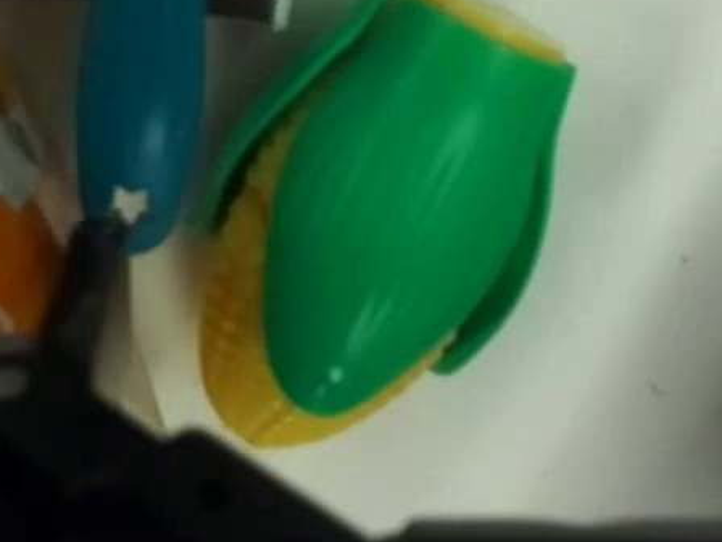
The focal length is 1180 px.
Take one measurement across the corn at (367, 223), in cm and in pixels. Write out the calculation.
Actual span: about 4.5 cm
Edge pixels: (227, 145), (515, 305)
Apparent span = sqrt((515 - 227)^2 + (305 - 145)^2) = 329 px
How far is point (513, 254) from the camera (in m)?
0.157
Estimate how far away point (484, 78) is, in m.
0.146
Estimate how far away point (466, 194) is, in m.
0.145
